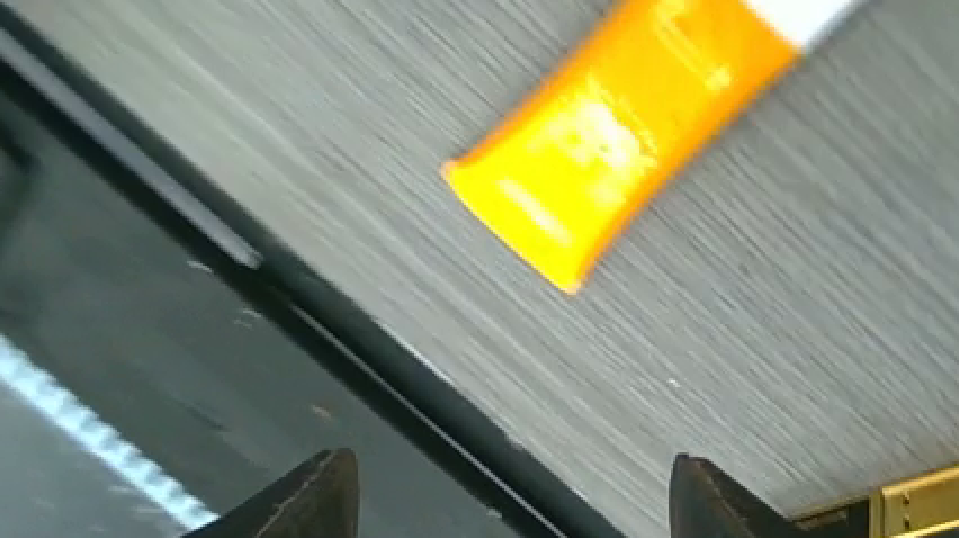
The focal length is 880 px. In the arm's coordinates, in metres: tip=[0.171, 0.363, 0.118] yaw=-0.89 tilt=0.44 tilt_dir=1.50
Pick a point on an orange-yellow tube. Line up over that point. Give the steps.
Orange-yellow tube: pixel (710, 23)
Spot straight below the gripper: (644, 225)
Gap right in the picture ~ 0.015 m
Gap up in the picture ~ 0.056 m
Picture right, in the arm's axes = (cos(yaw), sin(yaw)) = (cos(-0.89), sin(-0.89)) = (0.629, -0.777)
Picture up, in the arm's axes = (-sin(yaw), cos(yaw)) = (0.777, 0.629)
Move = gap right * picture right + gap up * picture up = 0.015 * (0.629, -0.777) + 0.056 * (0.777, 0.629) = (0.053, 0.024) m
Goal = tip + move = (0.171, 0.363) + (0.053, 0.024) = (0.224, 0.387) m
Length of the move = sqrt(0.053**2 + 0.024**2) = 0.058 m
Already lined up (within 0.02 m)? 0.058 >= 0.02, so no
